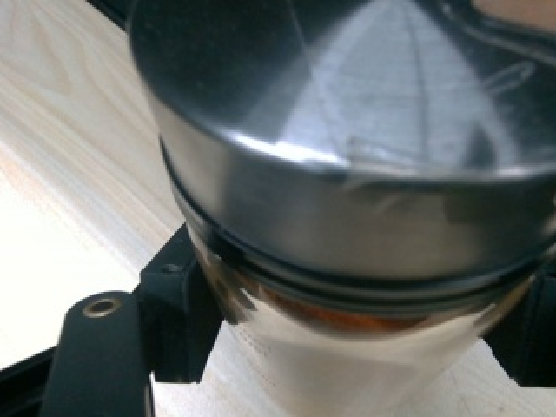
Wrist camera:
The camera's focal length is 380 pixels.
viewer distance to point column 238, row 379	177 mm.
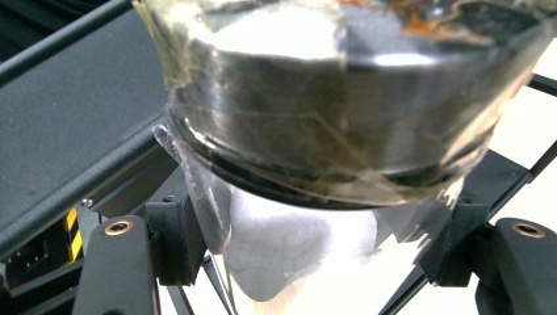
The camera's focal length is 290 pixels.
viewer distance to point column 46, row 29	1562 mm.
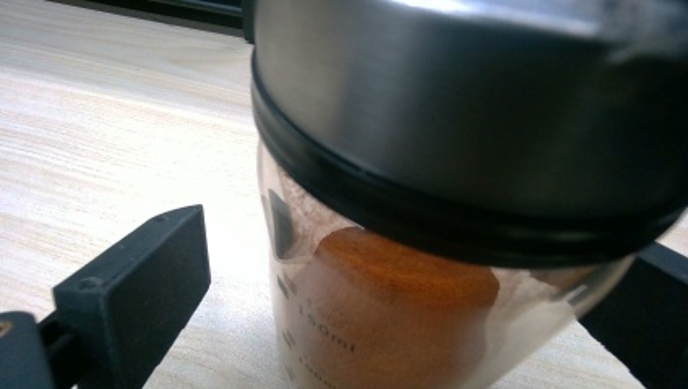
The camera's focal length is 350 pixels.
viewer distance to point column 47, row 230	234 mm.
